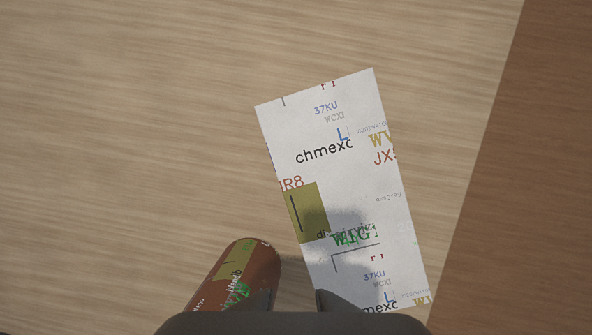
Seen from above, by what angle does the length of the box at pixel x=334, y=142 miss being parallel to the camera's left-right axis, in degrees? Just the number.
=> 73
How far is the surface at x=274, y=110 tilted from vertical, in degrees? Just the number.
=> 90
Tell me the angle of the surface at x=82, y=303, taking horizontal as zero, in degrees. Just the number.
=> 0
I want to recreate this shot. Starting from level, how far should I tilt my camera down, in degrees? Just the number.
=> 79
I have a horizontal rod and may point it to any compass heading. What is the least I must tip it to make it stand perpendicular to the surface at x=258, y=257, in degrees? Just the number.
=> 0
